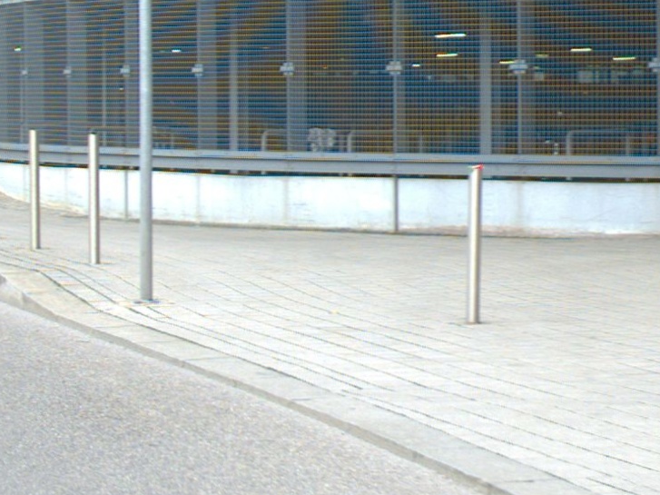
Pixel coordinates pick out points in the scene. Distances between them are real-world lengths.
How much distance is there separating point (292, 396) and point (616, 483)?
11.2ft

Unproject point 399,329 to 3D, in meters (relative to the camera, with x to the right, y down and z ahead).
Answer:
(0.40, 0.46, 17.84)

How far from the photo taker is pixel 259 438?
511 inches

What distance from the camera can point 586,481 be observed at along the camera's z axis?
11091 mm

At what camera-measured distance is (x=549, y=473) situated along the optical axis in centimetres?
1133

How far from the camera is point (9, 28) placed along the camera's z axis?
36695 mm

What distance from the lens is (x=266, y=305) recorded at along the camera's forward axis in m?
19.3

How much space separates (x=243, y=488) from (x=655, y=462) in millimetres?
1538

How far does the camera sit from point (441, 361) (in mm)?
15675

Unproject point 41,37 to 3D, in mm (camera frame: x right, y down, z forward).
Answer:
(-3207, -2314, 34547)

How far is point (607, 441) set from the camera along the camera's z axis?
40.2 ft

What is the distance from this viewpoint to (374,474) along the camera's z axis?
1175 centimetres

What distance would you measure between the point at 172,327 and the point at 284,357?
1953 mm

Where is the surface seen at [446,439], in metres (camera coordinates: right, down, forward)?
(0.46, 0.76, 12.39)

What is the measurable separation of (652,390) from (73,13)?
20.2 meters

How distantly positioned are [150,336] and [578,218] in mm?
10540

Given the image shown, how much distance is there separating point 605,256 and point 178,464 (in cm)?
1175

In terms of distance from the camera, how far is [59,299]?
1975 centimetres
